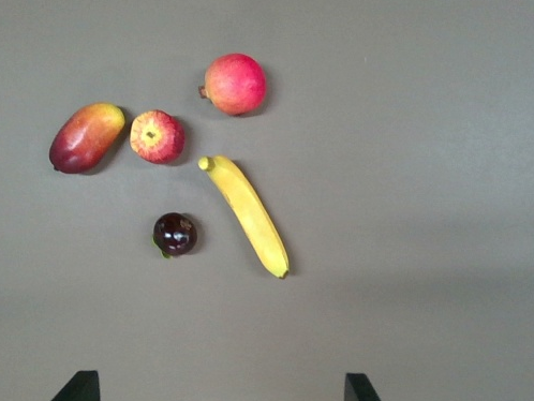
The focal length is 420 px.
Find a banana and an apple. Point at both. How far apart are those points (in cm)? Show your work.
Banana: pixel (247, 214), depth ≈ 54.9 cm
Apple: pixel (157, 136), depth ≈ 53.5 cm
Gap in the image plane ≈ 15.3 cm
Depth gap = 54.9 − 53.5 = 1.4 cm
Total distance = √(gap in the image plane² + depth gap²) = √(15.3² + 1.4²) = 15.4 cm
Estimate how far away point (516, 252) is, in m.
0.565
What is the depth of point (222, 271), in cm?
61.0
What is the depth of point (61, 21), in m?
0.591
